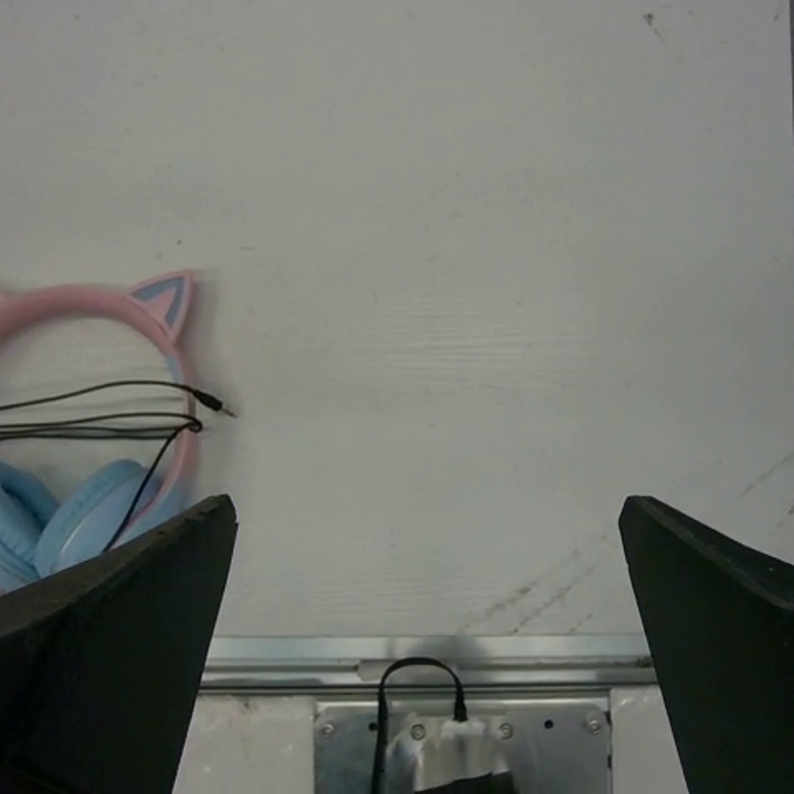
The cat ear at pixel <162, 296> is on the left or the right of the end effector?
=> left
The headphones at pixel <0, 533> are on the left or the right of the end effector?
=> left
How far ahead of the fingertips, along the gripper's axis, is the headphones at pixel <0, 533>, in inches?
=> 4.6
Depth reading at the cat ear at pixel <162, 296>, in inches?
=> 17.9
